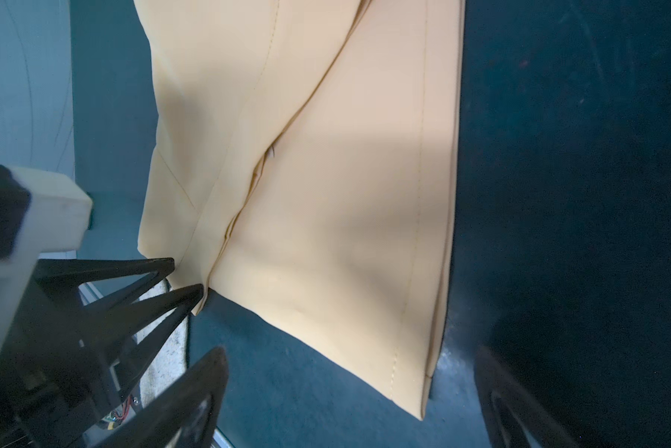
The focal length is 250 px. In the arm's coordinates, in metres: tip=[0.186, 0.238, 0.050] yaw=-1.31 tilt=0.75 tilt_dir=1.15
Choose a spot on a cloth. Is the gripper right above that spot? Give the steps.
Cloth: pixel (304, 174)
Spot straight below the gripper: (388, 325)
Offset right in the picture ≈ -0.052 m
Offset up in the picture ≈ 0.072 m
Picture right, in the arm's axes = (cos(yaw), sin(yaw)) = (cos(-1.31), sin(-1.31)) = (0.258, -0.966)
Picture up, in the arm's axes = (-sin(yaw), cos(yaw)) = (0.966, 0.258)
Move = offset right × picture right + offset up × picture up = -0.052 × (0.258, -0.966) + 0.072 × (0.966, 0.258) = (0.056, 0.069) m
Goal = tip + move = (0.186, 0.238) + (0.056, 0.069) = (0.242, 0.307) m
Distance to move = √(0.056² + 0.069²) = 0.089 m
Lined up (within 0.02 m)? 0.089 ≥ 0.02, so no
